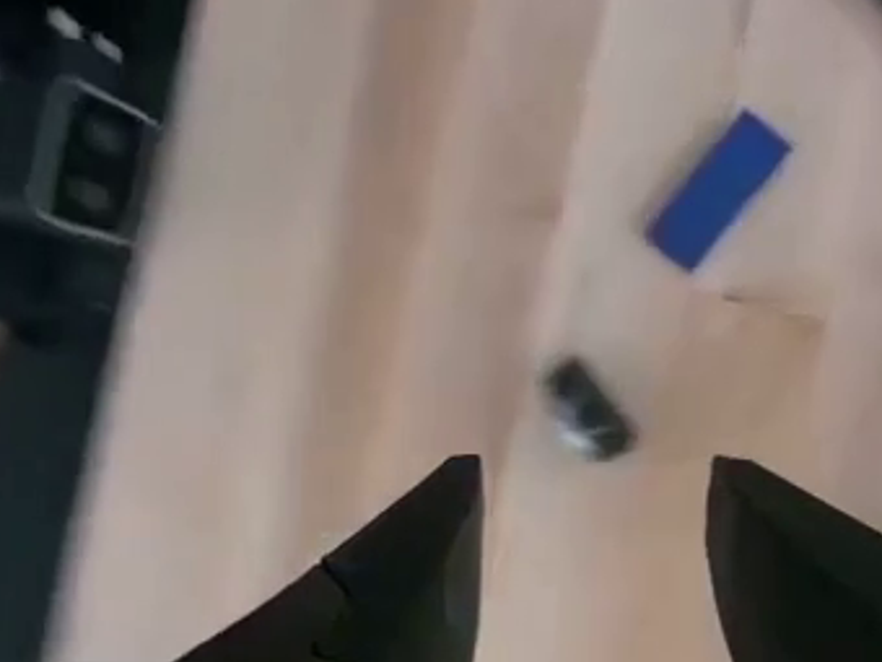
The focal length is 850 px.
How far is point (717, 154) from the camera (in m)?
0.264
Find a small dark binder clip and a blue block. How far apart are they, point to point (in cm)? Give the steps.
Small dark binder clip: pixel (587, 408), depth ≈ 26.6 cm
Blue block: pixel (714, 188), depth ≈ 26.5 cm
Offset in the image plane ≈ 8.0 cm
Depth offset = 26.6 − 26.5 = 0.1 cm
Total distance = √(offset in the image plane² + depth offset²) = √(8.0² + 0.1²) = 8.0 cm
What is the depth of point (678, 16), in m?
0.271
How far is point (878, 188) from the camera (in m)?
0.262
